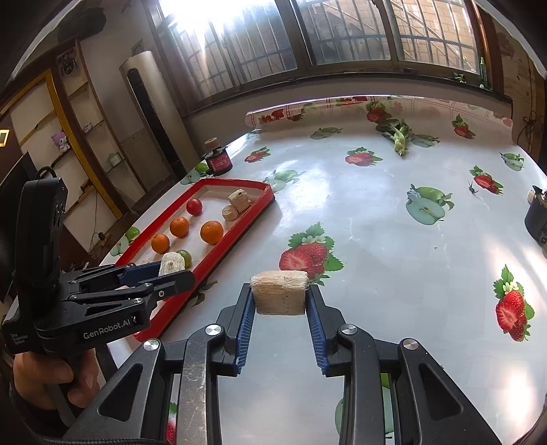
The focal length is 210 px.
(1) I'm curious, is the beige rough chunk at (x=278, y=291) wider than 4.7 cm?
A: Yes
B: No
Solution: B
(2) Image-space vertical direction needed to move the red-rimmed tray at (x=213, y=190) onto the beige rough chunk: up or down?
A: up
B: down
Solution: B
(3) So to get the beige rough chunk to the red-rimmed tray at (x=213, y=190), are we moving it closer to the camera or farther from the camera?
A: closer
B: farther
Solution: B
